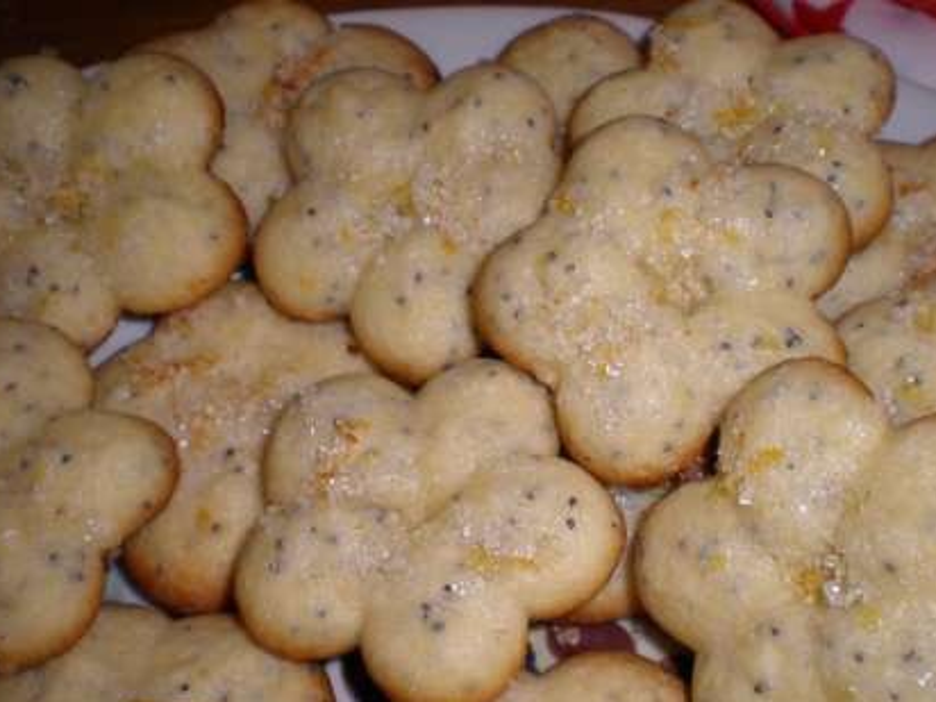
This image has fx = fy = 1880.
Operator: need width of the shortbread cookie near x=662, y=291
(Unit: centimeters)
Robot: 5.0 centimeters
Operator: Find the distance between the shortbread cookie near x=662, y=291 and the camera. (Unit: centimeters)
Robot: 28.6 centimeters
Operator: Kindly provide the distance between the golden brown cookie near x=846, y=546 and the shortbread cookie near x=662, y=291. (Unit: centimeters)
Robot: 4.8 centimeters
